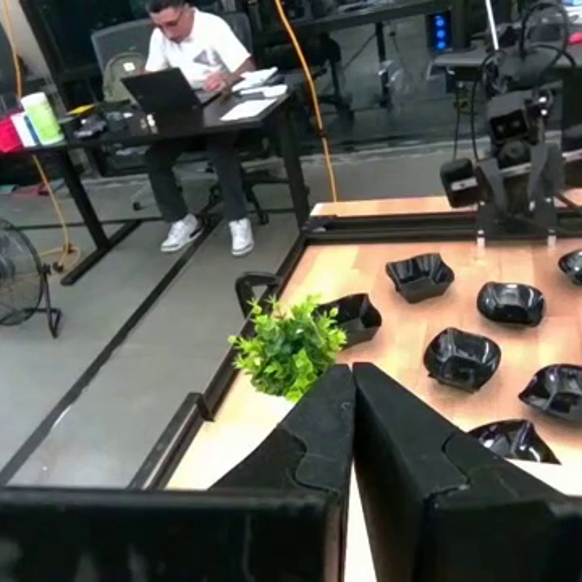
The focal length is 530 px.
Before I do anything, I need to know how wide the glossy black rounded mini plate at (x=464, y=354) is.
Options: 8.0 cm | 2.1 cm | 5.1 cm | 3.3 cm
8.0 cm
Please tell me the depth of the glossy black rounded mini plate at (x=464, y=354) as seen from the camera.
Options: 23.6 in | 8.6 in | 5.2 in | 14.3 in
23.6 in
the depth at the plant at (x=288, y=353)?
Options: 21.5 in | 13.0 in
21.5 in
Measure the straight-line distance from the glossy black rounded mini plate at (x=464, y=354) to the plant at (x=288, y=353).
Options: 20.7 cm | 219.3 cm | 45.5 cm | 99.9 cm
20.7 cm
